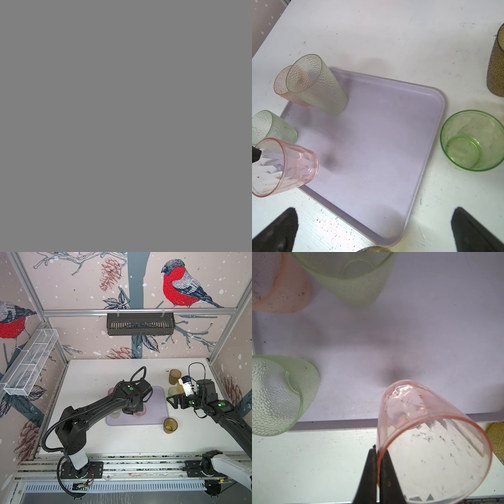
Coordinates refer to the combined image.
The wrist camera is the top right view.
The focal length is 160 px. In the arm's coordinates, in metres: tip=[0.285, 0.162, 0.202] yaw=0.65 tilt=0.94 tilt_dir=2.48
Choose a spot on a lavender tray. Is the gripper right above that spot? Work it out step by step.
Lavender tray: at (382, 133)
Where the gripper would land: (412, 206)
Offset right in the image ≈ -0.046 m
Offset up in the image ≈ 0.124 m
Image right, in the arm's axes = (cos(yaw), sin(yaw)) = (cos(0.65), sin(0.65)) = (0.796, 0.605)
Image up, in the arm's axes = (-sin(yaw), cos(yaw)) = (-0.605, 0.796)
Move = offset right · image right + offset up · image up = -0.046 · (0.796, 0.605) + 0.124 · (-0.605, 0.796) = (-0.112, 0.071) m
New position = tip + move = (0.285, 0.162) + (-0.112, 0.071) = (0.173, 0.233) m
Distance to move = √((-0.112)² + 0.071²) = 0.133 m
Lined up (within 0.02 m)? 0.133 ≥ 0.02, so no
